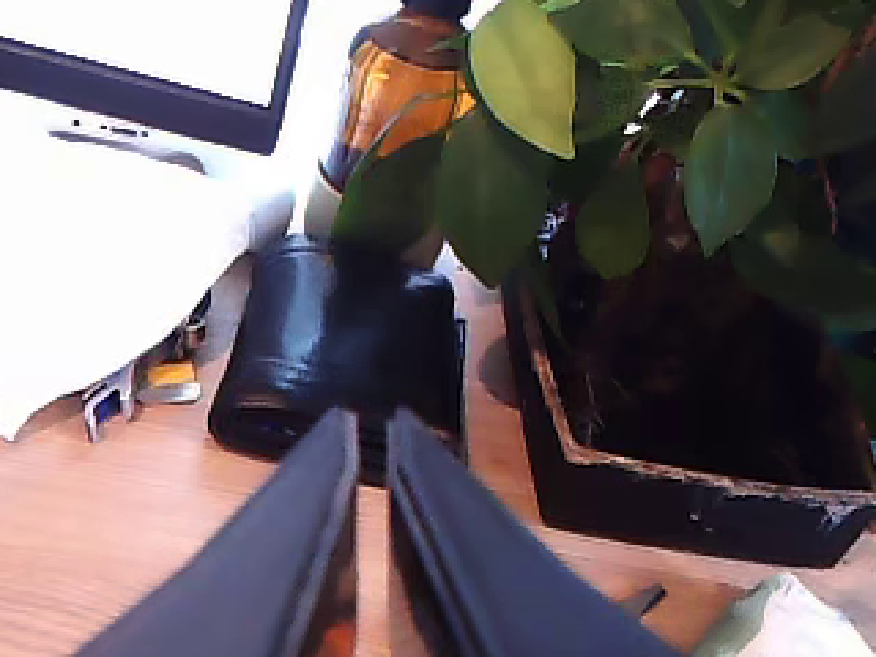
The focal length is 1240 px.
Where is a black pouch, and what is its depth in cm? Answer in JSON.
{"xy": [329, 340], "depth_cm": 48.7}
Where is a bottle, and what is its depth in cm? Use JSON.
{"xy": [403, 86], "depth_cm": 51.1}
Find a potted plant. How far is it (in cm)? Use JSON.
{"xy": [745, 99], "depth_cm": 36.9}
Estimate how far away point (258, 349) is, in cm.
47.4
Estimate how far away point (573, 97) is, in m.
0.387
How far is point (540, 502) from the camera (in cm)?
47.3
